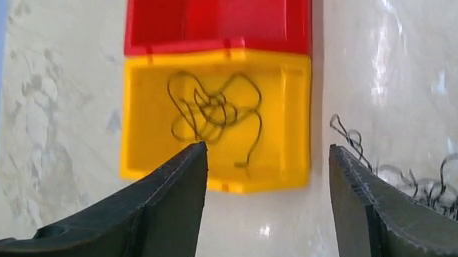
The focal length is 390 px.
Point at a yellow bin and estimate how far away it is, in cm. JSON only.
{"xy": [240, 100], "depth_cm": 41.5}
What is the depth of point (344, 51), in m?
0.377
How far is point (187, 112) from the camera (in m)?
0.433
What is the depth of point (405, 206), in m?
0.089
